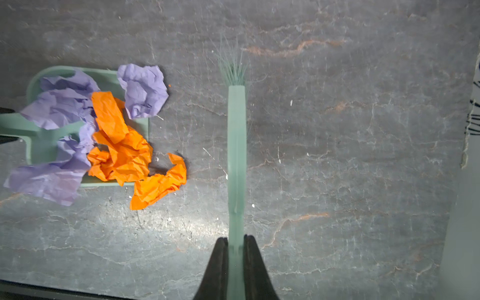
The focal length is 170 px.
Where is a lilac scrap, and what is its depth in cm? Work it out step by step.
Position in the image: (140, 80)
Edges: (125, 94), (164, 83)
Span in the image = √((164 - 125)² + (94 - 83)²) = 41 px
True span ≈ 5.5 cm
Depth = focal length · true span / span in the image = 170 · 5.5 / 41 = 22.8 cm
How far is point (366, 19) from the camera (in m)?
0.286
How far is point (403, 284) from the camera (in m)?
0.291
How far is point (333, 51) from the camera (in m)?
0.279
